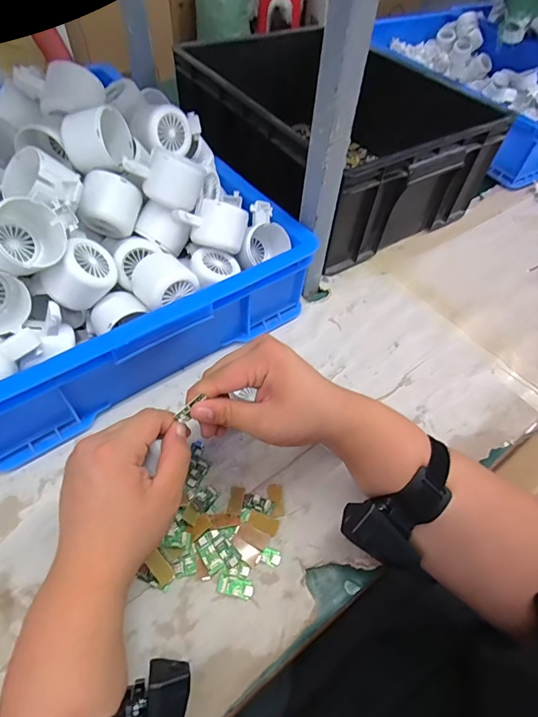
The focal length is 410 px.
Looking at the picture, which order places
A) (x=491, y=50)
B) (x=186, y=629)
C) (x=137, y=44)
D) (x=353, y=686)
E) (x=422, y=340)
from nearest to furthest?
1. (x=186, y=629)
2. (x=353, y=686)
3. (x=422, y=340)
4. (x=137, y=44)
5. (x=491, y=50)

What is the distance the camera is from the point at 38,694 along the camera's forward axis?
245 millimetres

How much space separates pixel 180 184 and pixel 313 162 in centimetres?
14.4

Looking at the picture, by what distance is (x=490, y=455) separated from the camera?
460 mm

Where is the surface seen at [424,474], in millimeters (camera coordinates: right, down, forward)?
(130, 97, 343)

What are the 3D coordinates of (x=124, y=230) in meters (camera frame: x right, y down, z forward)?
(-0.153, -0.136, 0.434)

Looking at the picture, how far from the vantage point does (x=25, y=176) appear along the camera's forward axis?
1.304 feet

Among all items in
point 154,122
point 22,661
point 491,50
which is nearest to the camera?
point 22,661

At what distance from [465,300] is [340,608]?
0.464m

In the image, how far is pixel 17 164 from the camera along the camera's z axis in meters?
0.398

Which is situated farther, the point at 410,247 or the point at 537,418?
the point at 410,247

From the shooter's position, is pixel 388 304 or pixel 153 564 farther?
pixel 388 304

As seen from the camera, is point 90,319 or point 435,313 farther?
point 435,313

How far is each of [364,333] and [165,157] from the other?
0.324 metres

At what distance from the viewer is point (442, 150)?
0.568m

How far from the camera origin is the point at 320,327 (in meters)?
0.556

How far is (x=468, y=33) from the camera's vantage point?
1.123 metres

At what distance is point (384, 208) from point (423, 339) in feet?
0.655

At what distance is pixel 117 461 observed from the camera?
0.919 ft

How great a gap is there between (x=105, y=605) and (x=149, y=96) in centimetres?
61.2

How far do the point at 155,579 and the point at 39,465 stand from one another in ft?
0.556

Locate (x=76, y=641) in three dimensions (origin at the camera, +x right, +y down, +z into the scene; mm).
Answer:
(-118, 174, 251)

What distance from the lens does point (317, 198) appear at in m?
0.464
